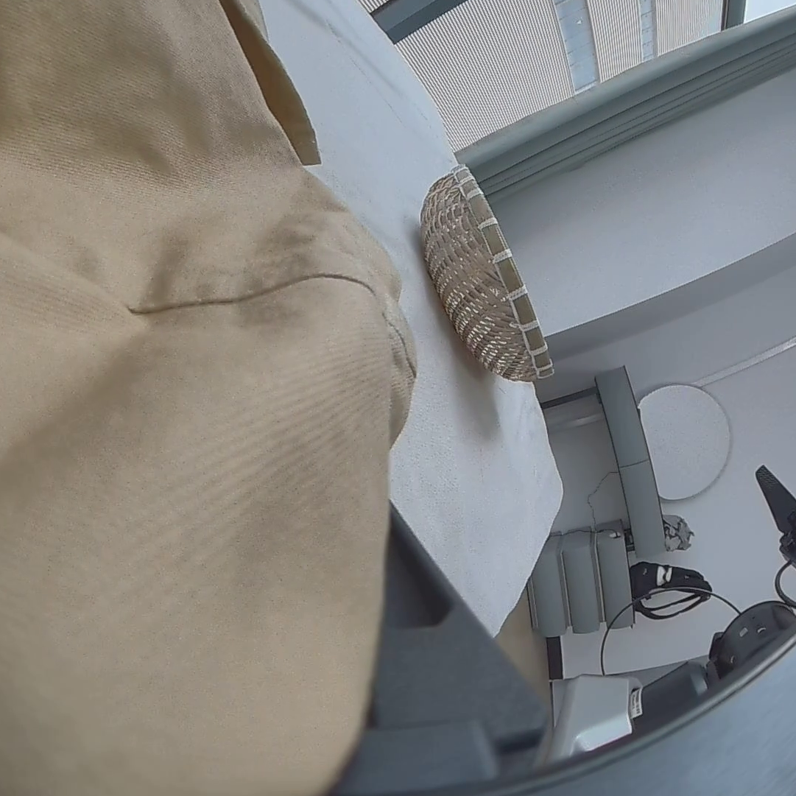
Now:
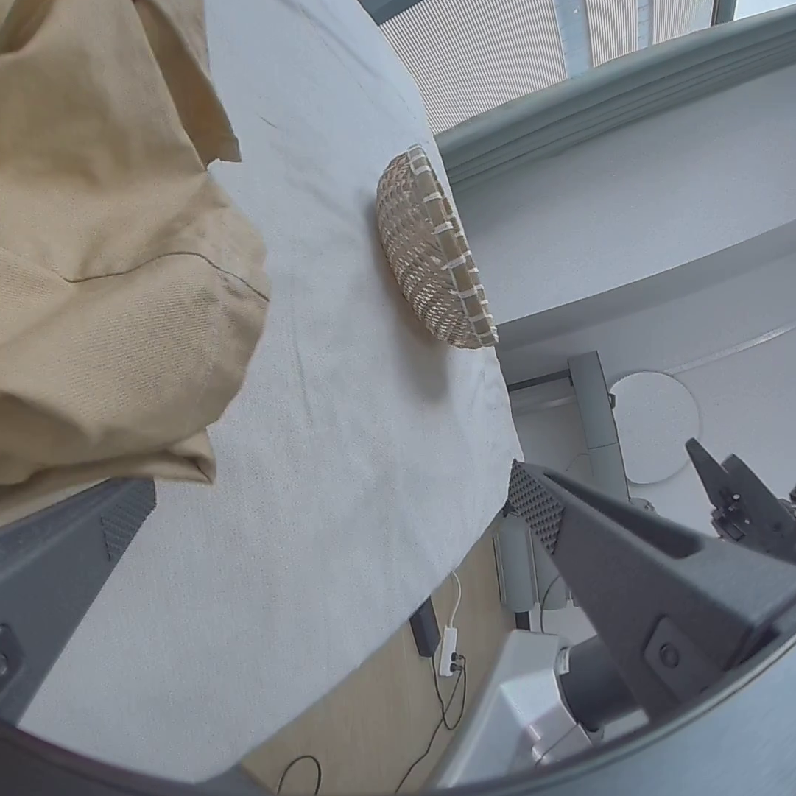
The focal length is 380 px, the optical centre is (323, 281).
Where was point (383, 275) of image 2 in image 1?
[435, 308]
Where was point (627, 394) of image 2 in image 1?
[655, 408]
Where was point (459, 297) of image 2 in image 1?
[519, 329]
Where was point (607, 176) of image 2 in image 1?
[628, 187]
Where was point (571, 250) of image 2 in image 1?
[595, 265]
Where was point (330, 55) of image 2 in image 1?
[360, 73]
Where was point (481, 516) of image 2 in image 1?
[530, 552]
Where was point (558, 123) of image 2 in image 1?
[577, 136]
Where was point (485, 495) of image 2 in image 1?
[533, 529]
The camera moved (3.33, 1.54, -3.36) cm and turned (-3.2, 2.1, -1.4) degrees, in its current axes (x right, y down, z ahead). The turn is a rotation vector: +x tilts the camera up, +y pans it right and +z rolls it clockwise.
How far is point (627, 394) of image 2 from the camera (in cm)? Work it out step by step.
Match in image 1: (655, 408)
Lens distortion: too large to triangulate
Depth by eye ≈ 184.8 cm
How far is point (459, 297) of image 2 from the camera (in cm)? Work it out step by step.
Match in image 1: (519, 329)
Lens distortion: too large to triangulate
Depth by eye ≈ 37.4 cm
